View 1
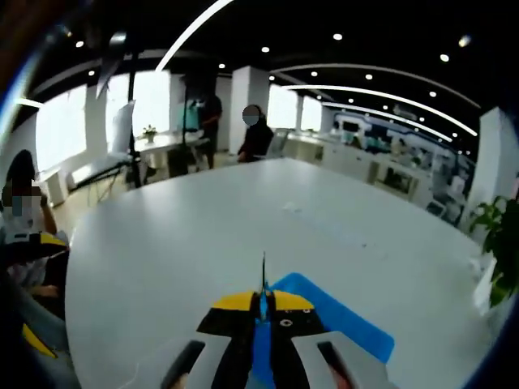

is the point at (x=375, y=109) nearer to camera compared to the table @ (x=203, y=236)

no

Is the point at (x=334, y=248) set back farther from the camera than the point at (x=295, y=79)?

no

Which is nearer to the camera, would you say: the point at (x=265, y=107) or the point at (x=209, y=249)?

point at (x=209, y=249)

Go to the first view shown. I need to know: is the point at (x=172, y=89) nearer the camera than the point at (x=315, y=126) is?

yes

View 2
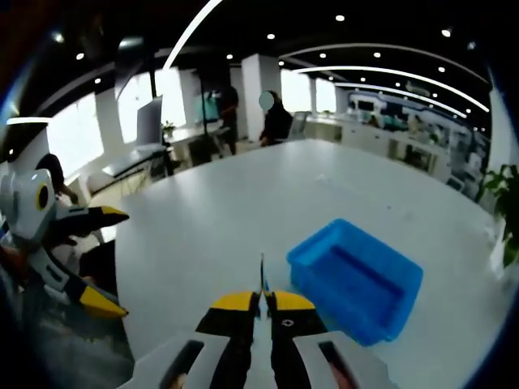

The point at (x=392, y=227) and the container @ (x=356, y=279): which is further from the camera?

point at (x=392, y=227)

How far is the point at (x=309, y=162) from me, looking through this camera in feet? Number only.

2.1

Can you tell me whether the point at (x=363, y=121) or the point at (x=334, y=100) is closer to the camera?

point at (x=363, y=121)

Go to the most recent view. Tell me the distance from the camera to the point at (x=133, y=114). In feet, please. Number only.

8.4

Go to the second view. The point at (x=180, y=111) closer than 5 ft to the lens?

no

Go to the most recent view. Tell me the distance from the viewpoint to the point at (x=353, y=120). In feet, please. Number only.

13.2

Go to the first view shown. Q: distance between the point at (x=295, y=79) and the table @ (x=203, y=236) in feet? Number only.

15.6

